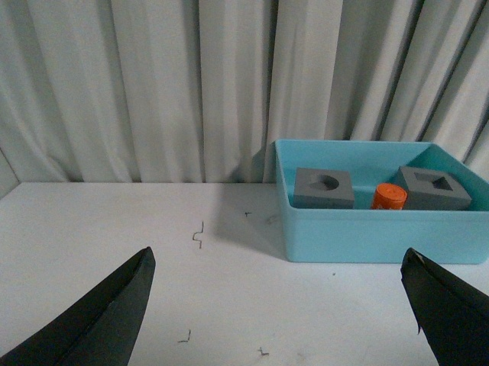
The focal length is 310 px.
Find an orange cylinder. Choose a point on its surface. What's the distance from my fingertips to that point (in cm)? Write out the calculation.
Where the fingertips would meet: pixel (271, 251), depth: about 10.2 cm
Orange cylinder: pixel (390, 197), depth: about 44.6 cm
Forward = object depth - fingertip depth = 44.6 - 10.2 = 34.4 cm
Right of the fingertips: about 20.6 cm
Down from the fingertips: about -0.7 cm
Straight-line distance = sqrt(forward^2 + right^2 + down^2) = sqrt(34.4^2 + 20.6^2 + (-0.7)^2) = 40.1 cm
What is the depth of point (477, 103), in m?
0.557
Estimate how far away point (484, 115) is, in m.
0.580
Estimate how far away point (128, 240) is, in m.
0.495
